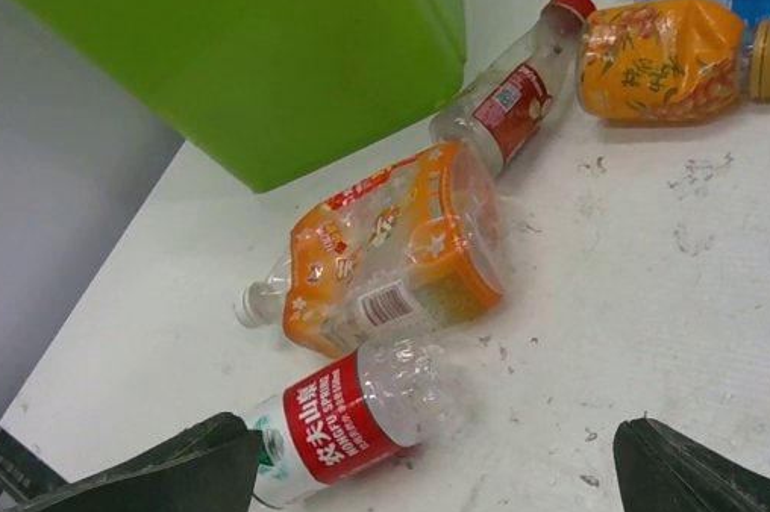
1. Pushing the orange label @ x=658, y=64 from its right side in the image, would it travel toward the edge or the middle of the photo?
The middle.
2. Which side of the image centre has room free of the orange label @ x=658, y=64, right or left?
Left.
